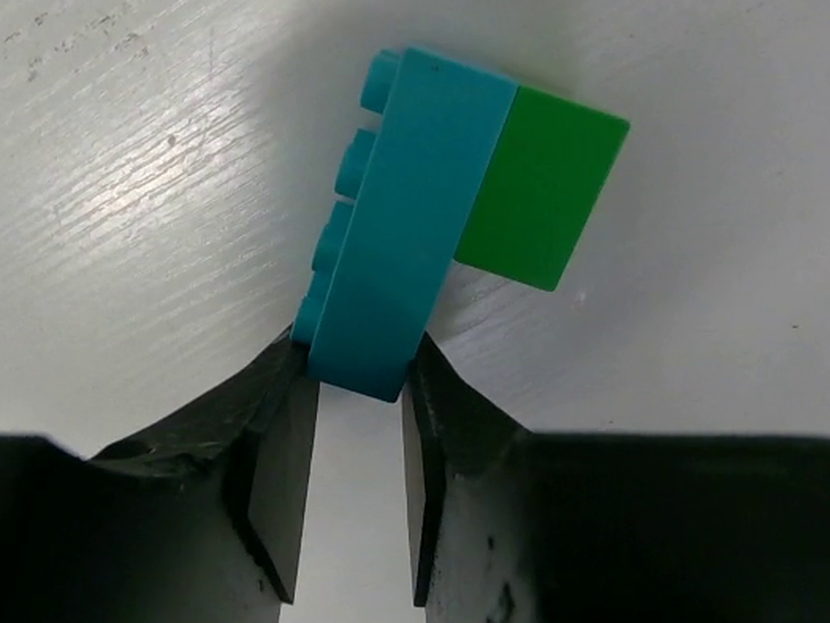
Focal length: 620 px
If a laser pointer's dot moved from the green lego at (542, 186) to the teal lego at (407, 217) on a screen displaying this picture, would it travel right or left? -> Left.
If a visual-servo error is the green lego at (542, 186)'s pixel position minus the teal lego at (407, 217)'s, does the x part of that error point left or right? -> Right.
